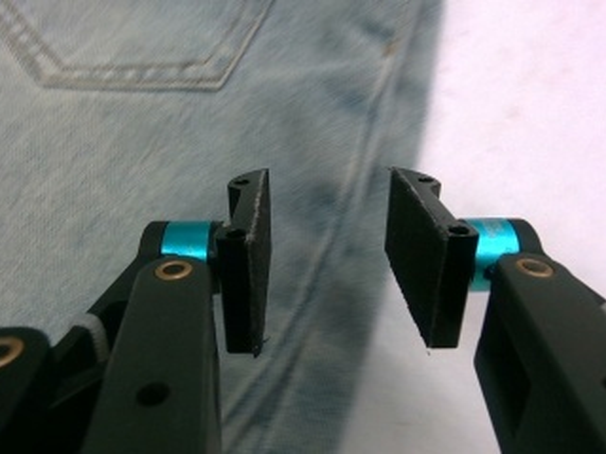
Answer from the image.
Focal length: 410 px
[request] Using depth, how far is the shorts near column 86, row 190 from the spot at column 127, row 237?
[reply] The distance is about 2.9 cm.
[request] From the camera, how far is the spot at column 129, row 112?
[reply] Somewhere near 17.1 cm.
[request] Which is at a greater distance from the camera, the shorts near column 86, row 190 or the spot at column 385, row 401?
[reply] The shorts near column 86, row 190 is further.
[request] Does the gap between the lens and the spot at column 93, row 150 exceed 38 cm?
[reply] nope
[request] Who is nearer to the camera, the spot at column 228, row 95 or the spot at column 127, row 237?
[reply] The spot at column 127, row 237.
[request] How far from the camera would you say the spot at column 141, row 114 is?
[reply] I'd estimate 17.0 cm.
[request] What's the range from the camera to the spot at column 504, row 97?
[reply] About 15.6 cm from the camera.
